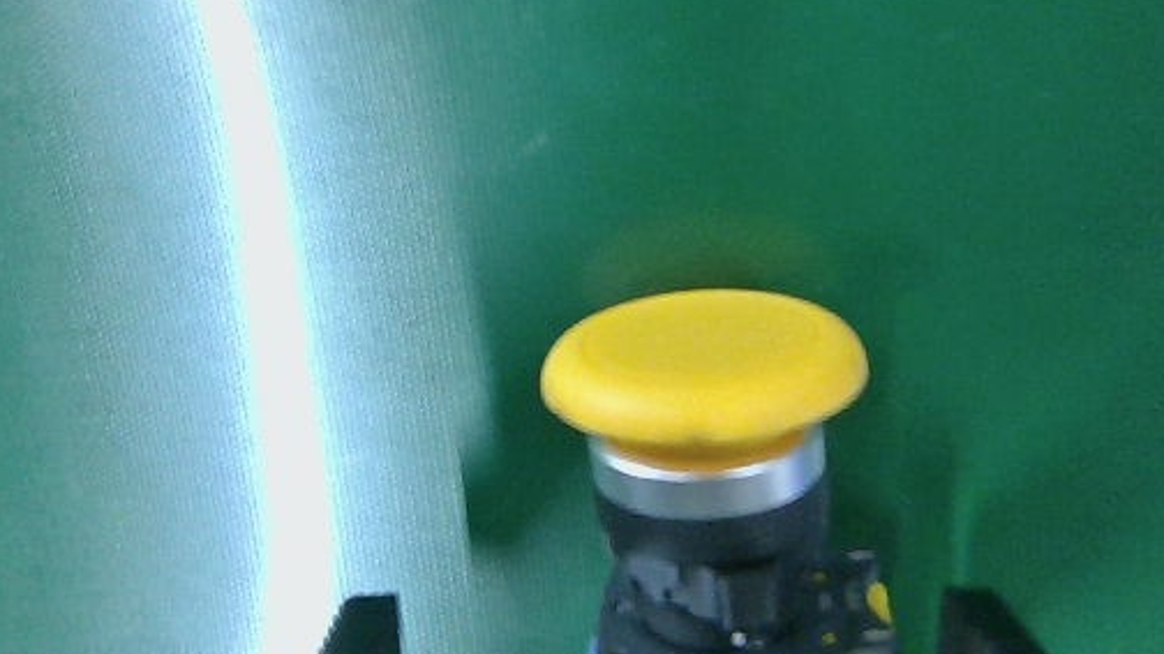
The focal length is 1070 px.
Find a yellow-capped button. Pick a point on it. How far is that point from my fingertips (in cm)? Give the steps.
Where the fingertips would meet: at (665, 632), depth ≈ 16.0 cm
Yellow-capped button: at (698, 382), depth ≈ 13.1 cm
Forward = object depth - fingertip depth = 13.1 - 16.0 = -2.9 cm
Right of the fingertips ≈ 0.2 cm
Down from the fingertips ≈ -4.1 cm
Distance = sqrt(forward^2 + right^2 + down^2) = sqrt((-2.9)^2 + 0.2^2 + (-4.1)^2) = 5.0 cm
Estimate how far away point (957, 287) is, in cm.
14.7
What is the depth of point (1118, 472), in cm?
15.0
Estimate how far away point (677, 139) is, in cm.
14.7
